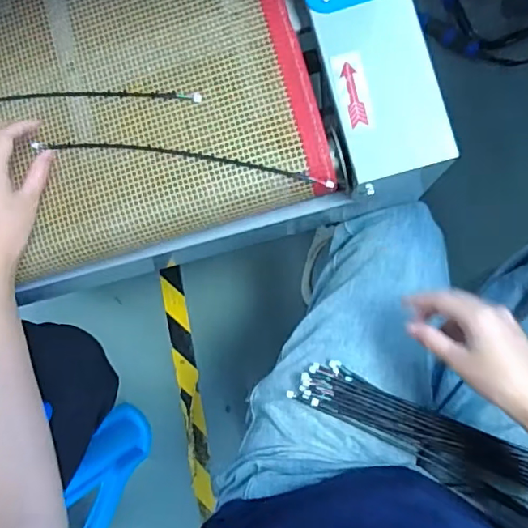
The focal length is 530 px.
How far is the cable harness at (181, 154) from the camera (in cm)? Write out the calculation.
Opposite edges: (28, 141), (330, 181)
Actual span ≈ 27.6 cm
Apparent span = √((330 − 28)² + (181 − 141)²) = 305 px
Distance = focal length × actual span / apparent span = 530 × 27.6 / 305 = 48.0 cm
